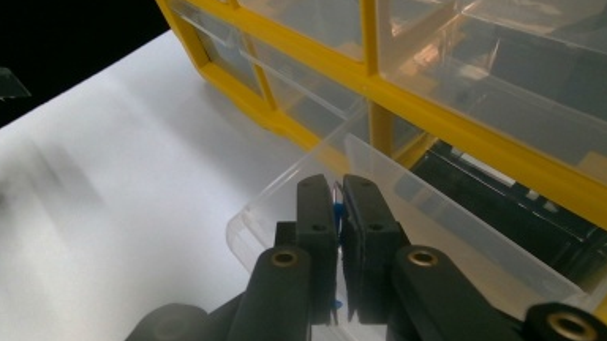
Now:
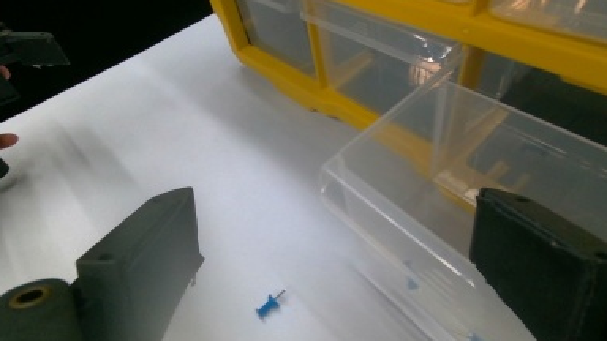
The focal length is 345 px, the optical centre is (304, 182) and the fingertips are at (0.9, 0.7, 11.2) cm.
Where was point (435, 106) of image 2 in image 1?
[346, 151]
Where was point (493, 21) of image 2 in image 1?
[383, 83]
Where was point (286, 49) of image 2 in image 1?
[240, 71]
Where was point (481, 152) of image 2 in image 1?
[399, 187]
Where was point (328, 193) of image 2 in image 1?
[232, 243]
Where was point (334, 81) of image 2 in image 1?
[283, 104]
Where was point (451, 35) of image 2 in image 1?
[355, 88]
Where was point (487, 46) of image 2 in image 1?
[381, 103]
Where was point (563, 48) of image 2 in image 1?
[434, 114]
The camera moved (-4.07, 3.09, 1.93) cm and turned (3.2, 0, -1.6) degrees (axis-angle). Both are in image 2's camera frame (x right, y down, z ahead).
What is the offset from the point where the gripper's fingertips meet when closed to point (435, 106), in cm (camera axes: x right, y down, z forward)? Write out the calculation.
In image 1: (346, 151)
Lens distortion: small
Without the rotation = (346, 151) rotated by (-3.2, 0, 1.6) degrees = (346, 172)
Disparity in x = 346 - 435 = -89 px
Pixels from centre = 346 - 304 = 42 px
Depth = (focal length * move right - pixels from centre * move ahead) / disparity = (345 * (-4.07) - 42 * 1.93) / (-89) = (-1404.15 - 81.06) / (-89) = -1485.21 / (-89) = 16.7 cm
Right of the camera = (x - centre x) * depth / focal length = (435 - 304) * 16.7 / 345 = 6.3 cm
Down from the camera = (y - centre y) * depth / focal length = (106 - 182) * 16.7 / 345 = -3.7 cm
From the fingertips = (right, down, depth) - fingertips = (6.3, -3.7, 16.7) - (0.9, 0.7, 11.2) = (5.4, -4.4, 5.5) cm
Would the fingertips close on that exact spot? no
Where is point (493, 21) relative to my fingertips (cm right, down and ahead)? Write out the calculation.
In image 1: (383, 83)
Lens distortion: small
Without the rotation = (383, 83) rotated by (-3.2, 0, 1.6) degrees = (384, 106)
Disparity in x = 384 - 493 = -109 px
Pixels from centre = 384 - 304 = 80 px
Depth = (focal length * move right - pixels from centre * move ahead) / disparity = (345 * (-4.07) - 80 * 1.93) / (-109) = (-1404.15 - 154.4) / (-109) = -1558.55 / (-109) = 14.3 cm
Right of the camera = (x - centre x) * depth / focal length = (493 - 304) * 14.3 / 345 = 7.8 cm
Down from the camera = (y - centre y) * depth / focal length = (21 - 182) * 14.3 / 345 = -6.7 cm
From the fingertips = (right, down, depth) - fingertips = (7.8, -6.7, 14.3) - (0.9, 0.7, 11.2) = (6.9, -7.4, 3.1) cm
Would the fingertips close on that exact spot? no
